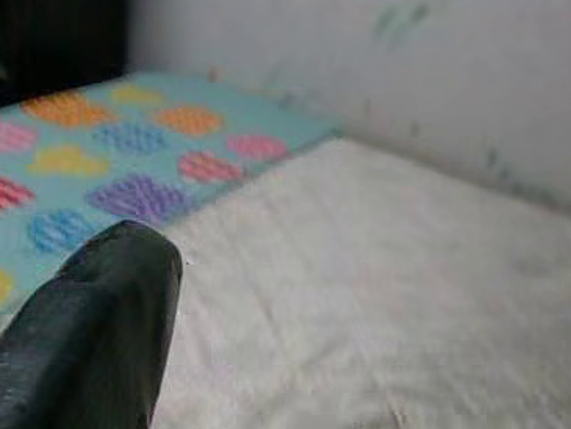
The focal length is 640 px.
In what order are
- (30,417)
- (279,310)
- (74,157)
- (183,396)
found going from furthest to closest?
1. (74,157)
2. (279,310)
3. (183,396)
4. (30,417)

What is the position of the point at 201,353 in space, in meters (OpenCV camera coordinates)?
(-0.098, 0.163, 0.753)

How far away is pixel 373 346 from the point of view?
80.9cm

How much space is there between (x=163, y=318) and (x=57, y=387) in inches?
1.25

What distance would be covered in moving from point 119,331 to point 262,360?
2.297ft

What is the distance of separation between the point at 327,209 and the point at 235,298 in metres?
0.338

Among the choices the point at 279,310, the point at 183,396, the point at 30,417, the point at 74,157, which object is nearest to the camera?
the point at 30,417

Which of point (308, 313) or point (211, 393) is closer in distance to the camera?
point (211, 393)

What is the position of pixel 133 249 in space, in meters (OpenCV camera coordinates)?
(-0.020, 0.005, 0.087)

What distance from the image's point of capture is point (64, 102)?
4.442 feet

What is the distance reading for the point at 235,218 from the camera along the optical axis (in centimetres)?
105.7

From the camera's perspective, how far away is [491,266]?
1047 mm

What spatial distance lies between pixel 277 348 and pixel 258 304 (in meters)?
0.091

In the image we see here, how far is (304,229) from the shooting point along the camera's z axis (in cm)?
106.1

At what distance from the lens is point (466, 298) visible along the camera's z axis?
3.111ft

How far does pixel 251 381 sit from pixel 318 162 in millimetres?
680

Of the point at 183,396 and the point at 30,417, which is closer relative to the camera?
the point at 30,417

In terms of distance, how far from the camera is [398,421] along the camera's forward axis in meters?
0.697

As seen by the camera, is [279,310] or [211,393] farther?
[279,310]

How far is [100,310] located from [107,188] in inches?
40.79

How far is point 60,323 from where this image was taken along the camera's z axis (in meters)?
0.069

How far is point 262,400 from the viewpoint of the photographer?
2.288ft

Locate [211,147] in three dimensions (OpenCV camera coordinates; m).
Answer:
(-0.144, -0.130, 1.284)
